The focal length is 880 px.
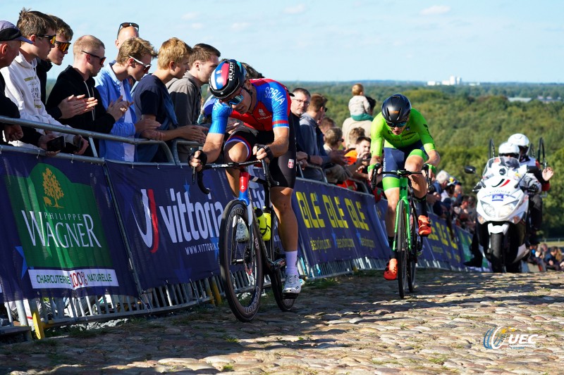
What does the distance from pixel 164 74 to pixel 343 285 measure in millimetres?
3730

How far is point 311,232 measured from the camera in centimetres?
1195

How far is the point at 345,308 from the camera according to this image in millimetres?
8695

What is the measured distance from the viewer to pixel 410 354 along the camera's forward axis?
620 cm

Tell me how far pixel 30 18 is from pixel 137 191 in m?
1.80

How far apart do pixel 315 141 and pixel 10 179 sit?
7240 millimetres

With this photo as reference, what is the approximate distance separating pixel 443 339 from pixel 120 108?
12.7ft

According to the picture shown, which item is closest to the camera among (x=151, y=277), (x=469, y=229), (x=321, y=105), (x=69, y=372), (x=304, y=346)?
(x=69, y=372)

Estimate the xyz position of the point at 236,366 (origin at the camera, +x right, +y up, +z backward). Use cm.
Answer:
(-29, -114, -554)

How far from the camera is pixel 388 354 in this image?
20.2ft

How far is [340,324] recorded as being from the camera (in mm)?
7555

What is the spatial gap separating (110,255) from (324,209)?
5887 millimetres

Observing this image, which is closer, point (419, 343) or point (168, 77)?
point (419, 343)

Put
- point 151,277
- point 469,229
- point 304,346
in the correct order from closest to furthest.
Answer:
point 304,346 → point 151,277 → point 469,229

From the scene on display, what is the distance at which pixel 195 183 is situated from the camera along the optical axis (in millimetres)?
9211

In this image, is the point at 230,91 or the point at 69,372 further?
the point at 230,91

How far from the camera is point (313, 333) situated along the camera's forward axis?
23.0 feet

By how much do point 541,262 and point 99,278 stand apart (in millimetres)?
21540

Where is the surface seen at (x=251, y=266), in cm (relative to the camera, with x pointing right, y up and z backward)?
(-26, -68, -754)

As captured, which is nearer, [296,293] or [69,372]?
[69,372]

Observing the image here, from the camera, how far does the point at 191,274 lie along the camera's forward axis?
8594 millimetres

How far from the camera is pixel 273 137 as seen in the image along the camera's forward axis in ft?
27.2

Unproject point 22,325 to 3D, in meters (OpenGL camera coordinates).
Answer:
(-1.84, -0.98, -6.22)
